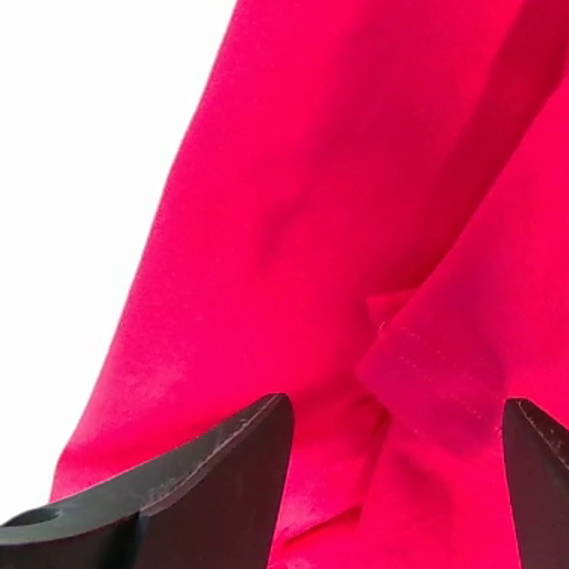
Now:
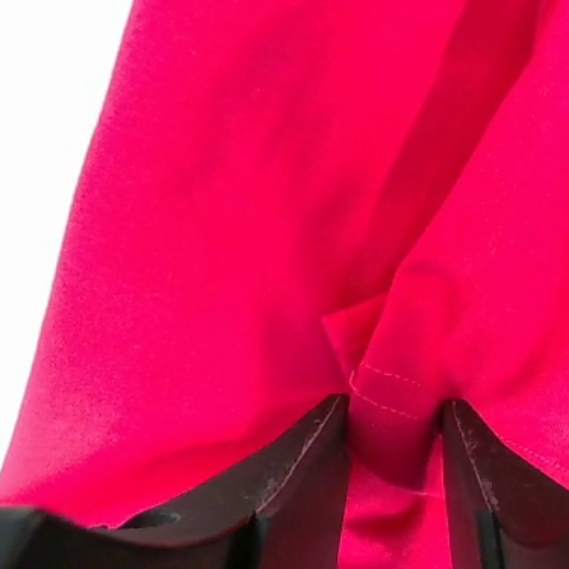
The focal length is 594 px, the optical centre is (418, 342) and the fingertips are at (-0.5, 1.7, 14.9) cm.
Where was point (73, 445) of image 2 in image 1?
[139, 399]
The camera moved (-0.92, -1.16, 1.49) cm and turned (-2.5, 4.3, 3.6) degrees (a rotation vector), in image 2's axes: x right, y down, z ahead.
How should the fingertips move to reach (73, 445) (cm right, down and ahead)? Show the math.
Match in image 1: (139, 399)
Lens distortion: small
Without the rotation = (139, 399) rotated by (2.5, -4.3, -3.6) degrees = (87, 394)
Shift in y = 394 - 445 = -51 px
Pixels from centre = 394 - 342 = 52 px
Depth = (focal length * move down - pixels from centre * move ahead) / shift = (594 * (-1.16) - 52 * 1.49) / (-51) = (-689.04 - 77.48) / (-51) = -766.52 / (-51) = 15.0 cm
Right of the camera = (x - centre x) * depth / focal length = (73 - 418) * 15.0 / 594 = -8.7 cm
Down from the camera = (y - centre y) * depth / focal length = (445 - 342) * 15.0 / 594 = 2.6 cm
Offset = (right, down, depth) - fingertips = (-8.7, 2.6, 15.0) - (-0.5, 1.7, 14.9) = (-8.2, 0.9, 0.1) cm
Is that point where the fingertips would close? no
